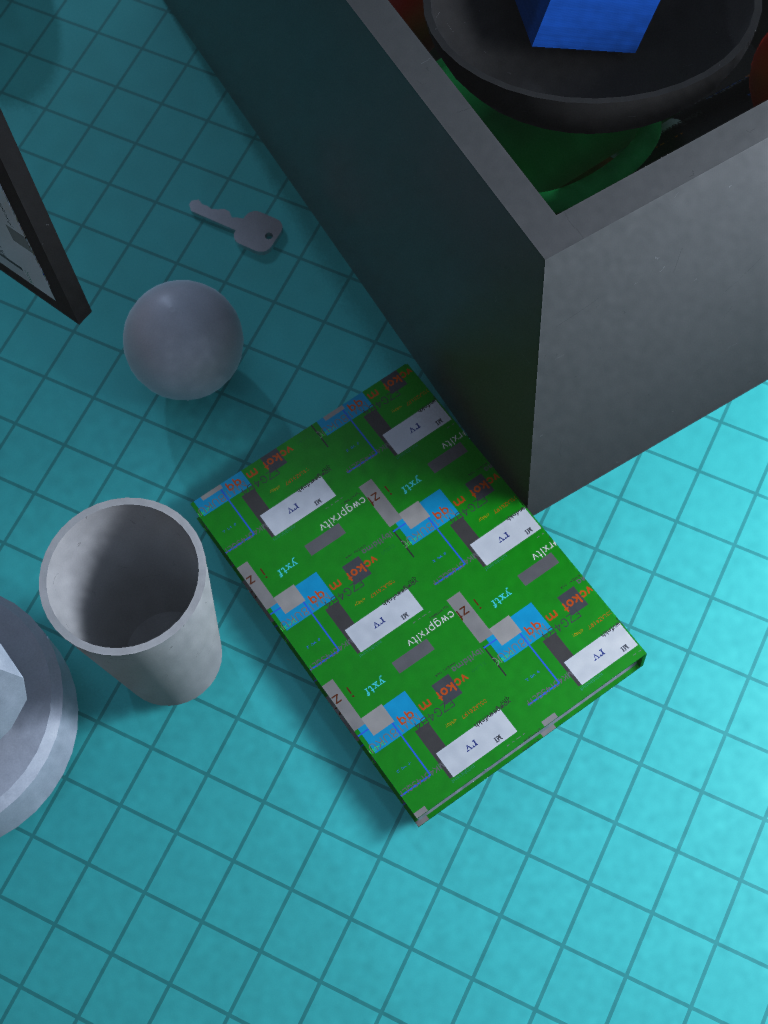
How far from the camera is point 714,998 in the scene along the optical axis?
2.032 ft

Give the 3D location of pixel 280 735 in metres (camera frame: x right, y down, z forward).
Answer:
(-0.046, 0.099, 0.674)

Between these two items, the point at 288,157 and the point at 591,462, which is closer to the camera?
the point at 591,462

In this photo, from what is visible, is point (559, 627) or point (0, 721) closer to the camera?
point (0, 721)

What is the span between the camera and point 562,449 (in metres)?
0.658

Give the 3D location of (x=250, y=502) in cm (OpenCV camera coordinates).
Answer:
(-6.1, -0.4, 69.9)

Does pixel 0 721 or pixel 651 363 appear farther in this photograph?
pixel 651 363

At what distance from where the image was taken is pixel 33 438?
73.9cm

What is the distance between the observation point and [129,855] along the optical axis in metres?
0.656

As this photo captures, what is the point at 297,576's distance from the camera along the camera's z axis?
0.684m

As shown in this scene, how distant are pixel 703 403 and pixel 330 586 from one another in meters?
0.193

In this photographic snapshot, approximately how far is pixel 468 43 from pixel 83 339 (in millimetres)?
249

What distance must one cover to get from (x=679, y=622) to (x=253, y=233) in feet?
0.953

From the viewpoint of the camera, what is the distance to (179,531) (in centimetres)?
61.2

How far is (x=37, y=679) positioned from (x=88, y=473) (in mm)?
119

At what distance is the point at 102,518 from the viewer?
2.015ft

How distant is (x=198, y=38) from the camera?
2.666ft
